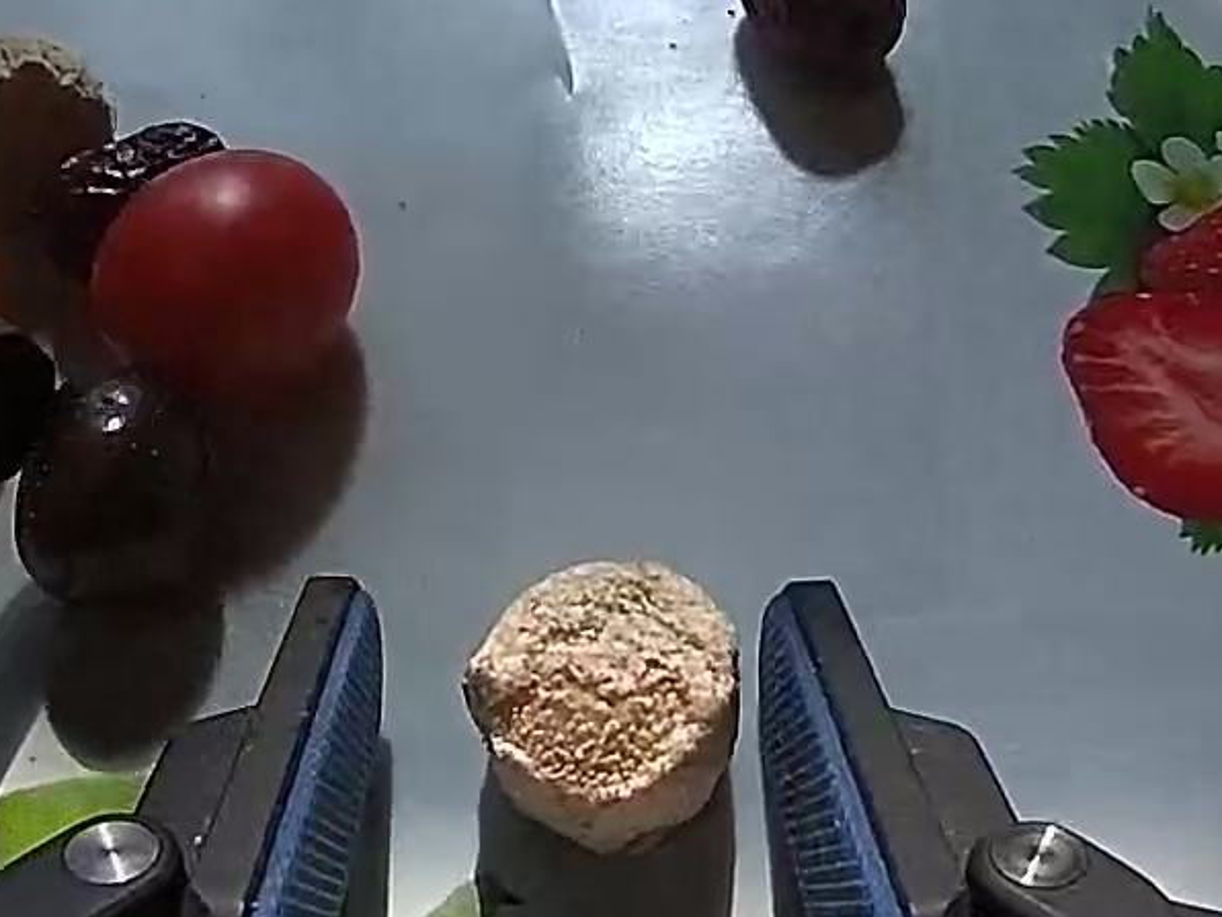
The cherry tomato at (230, 269) narrower than 7 centimetres? -> yes
Which 3D move takes the dark round fruit at (117, 483) to the cherry tomato at (230, 269), stated as camera left/right, up/down and forward/back distances? -> right 1.1 centimetres, up 2.3 centimetres, forward 0.7 centimetres
